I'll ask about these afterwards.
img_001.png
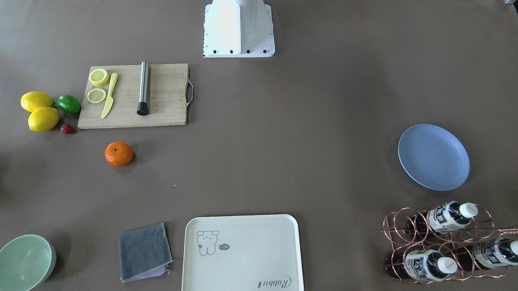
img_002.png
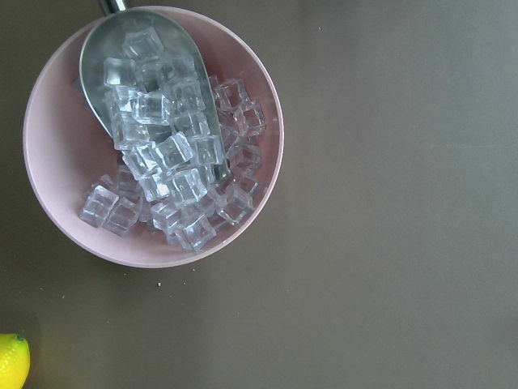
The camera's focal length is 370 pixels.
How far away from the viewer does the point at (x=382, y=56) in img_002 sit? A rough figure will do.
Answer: Roughly 0.38 meters.
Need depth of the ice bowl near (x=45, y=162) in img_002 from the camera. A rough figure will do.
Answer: Maybe 0.30 meters.
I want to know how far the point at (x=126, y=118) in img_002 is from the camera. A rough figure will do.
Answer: 0.29 meters, roughly.
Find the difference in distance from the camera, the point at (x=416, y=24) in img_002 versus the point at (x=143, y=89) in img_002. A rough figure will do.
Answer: Estimated 0.08 meters.
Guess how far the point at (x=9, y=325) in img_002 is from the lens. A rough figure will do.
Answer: That's 0.38 meters.
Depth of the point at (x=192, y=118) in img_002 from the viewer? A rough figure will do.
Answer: Depth: 0.29 meters.
